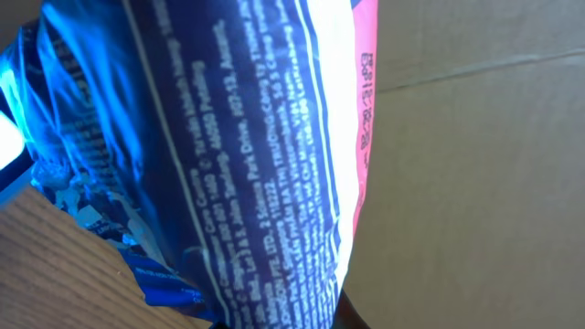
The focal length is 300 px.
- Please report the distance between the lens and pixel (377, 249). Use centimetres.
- about 34.4 cm
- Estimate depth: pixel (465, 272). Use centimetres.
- about 37.7 cm
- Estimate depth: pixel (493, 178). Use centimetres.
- about 28.0 cm
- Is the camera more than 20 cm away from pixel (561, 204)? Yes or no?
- yes
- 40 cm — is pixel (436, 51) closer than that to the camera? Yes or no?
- yes
